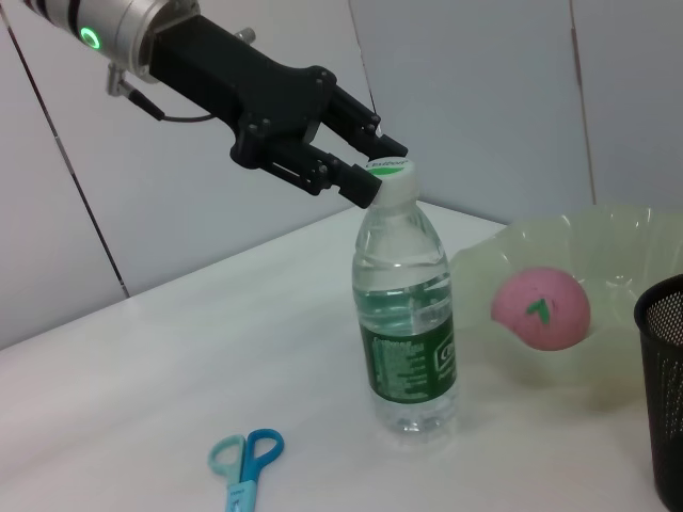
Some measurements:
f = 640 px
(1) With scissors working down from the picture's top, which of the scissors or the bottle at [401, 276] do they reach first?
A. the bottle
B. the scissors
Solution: A
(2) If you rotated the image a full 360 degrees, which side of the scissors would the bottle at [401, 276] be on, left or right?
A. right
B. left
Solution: A
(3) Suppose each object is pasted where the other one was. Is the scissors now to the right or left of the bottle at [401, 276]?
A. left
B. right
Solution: B
